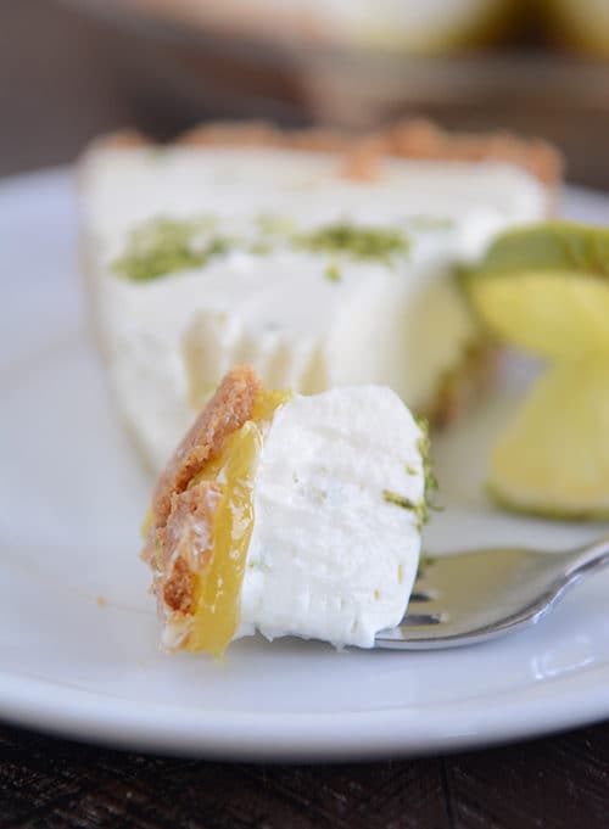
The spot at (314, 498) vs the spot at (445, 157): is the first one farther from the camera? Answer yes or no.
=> no
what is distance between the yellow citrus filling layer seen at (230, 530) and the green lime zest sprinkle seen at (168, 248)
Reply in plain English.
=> A straight line from the yellow citrus filling layer seen at (230, 530) to the green lime zest sprinkle seen at (168, 248) would be 91 mm long.
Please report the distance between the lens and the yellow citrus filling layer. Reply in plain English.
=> Relative to the camera, the yellow citrus filling layer sits at a depth of 201 mm.
